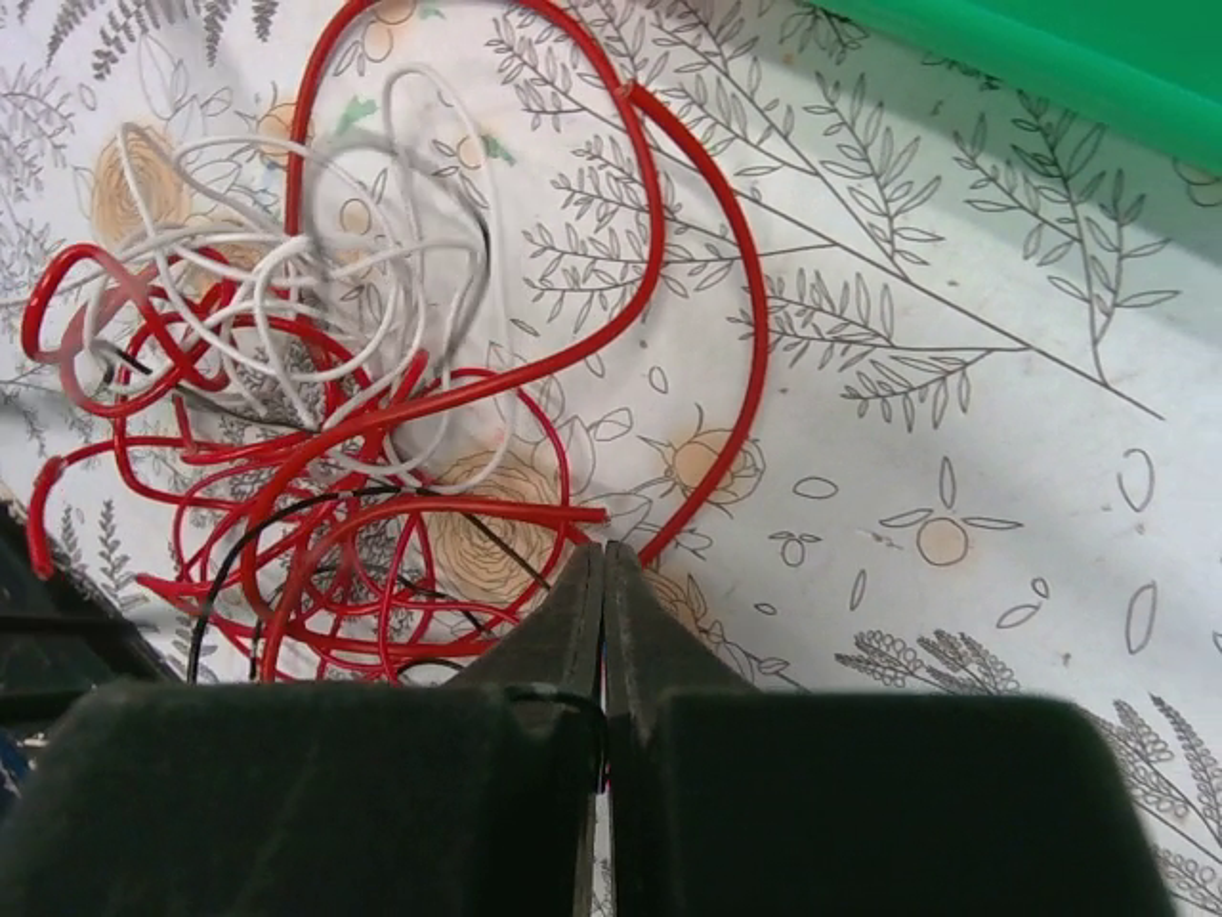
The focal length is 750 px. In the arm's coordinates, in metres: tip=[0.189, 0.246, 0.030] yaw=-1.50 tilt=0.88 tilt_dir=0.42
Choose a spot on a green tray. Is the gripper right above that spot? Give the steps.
Green tray: pixel (1135, 65)
Spot straight below the gripper: (636, 548)
Offset right in the picture ~ 0.082 m
Offset up in the picture ~ 0.074 m
Picture right, in the arm's axes = (cos(yaw), sin(yaw)) = (cos(-1.50), sin(-1.50)) = (0.071, -0.997)
Picture up, in the arm's axes = (-sin(yaw), cos(yaw)) = (0.997, 0.071)
Move = offset right * picture right + offset up * picture up = 0.082 * (0.071, -0.997) + 0.074 * (0.997, 0.071) = (0.080, -0.077) m
New position = tip + move = (0.189, 0.246) + (0.080, -0.077) = (0.269, 0.169) m
Distance to move = sqrt(0.080**2 + (-0.077)**2) = 0.111 m
Lined up (within 0.02 m)? 0.111 >= 0.02, so no
